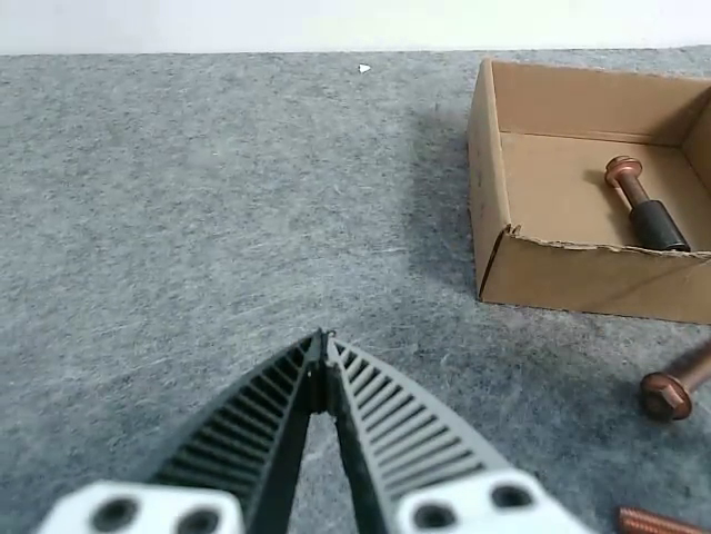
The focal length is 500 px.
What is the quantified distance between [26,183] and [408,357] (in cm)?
25.1

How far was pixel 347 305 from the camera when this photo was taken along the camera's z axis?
9.67 inches

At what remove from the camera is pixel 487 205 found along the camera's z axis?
0.248 meters

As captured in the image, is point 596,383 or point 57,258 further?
point 57,258

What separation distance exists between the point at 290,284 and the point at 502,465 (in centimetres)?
18.3

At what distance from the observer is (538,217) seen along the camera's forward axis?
0.290m

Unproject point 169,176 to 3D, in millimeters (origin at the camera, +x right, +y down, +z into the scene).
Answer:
(-114, -56, 309)

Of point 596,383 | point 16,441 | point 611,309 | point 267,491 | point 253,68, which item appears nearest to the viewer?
point 267,491

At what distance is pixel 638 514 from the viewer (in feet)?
0.591

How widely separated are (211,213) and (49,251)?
0.085m

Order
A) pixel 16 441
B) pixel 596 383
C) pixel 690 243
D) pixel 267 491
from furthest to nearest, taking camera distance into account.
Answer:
pixel 690 243 > pixel 596 383 > pixel 16 441 > pixel 267 491

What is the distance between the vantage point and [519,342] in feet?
0.768

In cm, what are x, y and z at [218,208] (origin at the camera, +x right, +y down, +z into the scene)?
(-8.0, -3.4, 29.1)

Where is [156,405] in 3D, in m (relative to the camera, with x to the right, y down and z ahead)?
(-0.083, 0.057, 0.208)

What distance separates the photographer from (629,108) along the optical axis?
0.324m

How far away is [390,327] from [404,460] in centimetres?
15.2

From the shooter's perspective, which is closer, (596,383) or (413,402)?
(413,402)

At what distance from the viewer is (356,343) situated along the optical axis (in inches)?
9.08

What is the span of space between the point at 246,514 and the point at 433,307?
180mm

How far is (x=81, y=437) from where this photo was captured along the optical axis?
19.8 centimetres

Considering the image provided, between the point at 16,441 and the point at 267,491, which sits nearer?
the point at 267,491

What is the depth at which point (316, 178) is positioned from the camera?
31.1cm

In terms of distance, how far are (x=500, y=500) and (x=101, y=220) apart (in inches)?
10.60
